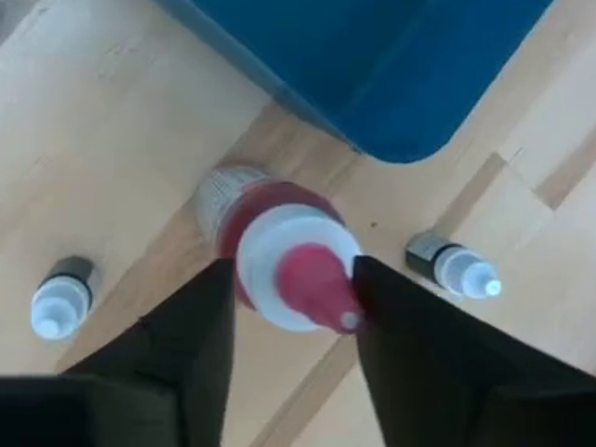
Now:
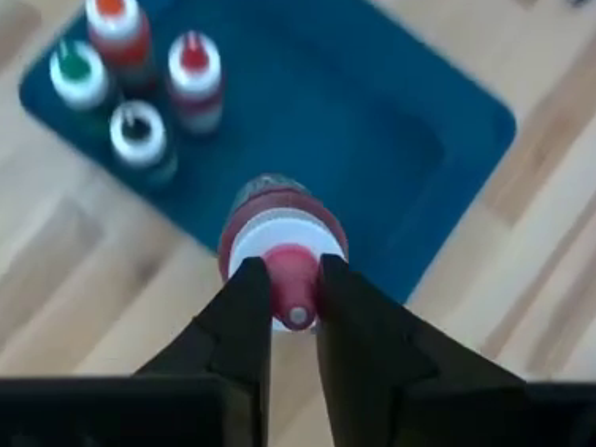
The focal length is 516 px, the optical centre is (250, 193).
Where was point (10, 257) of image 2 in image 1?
out of view
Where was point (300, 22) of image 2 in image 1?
out of view
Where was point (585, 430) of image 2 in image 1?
on the gripper
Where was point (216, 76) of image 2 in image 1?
out of view
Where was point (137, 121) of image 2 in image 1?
out of view
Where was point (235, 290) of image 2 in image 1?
on the gripper
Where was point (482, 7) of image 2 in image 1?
out of view
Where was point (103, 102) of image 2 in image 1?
out of view
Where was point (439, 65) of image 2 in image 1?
out of view
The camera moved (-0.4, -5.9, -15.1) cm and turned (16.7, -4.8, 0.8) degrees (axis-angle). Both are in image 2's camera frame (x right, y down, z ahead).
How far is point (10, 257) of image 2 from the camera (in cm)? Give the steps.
In image 1: out of view, so can't triangulate
Depth by eye ≈ 34.1 cm
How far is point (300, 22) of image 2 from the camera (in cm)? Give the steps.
In image 1: out of view, so can't triangulate
Depth by eye ≈ 38.1 cm
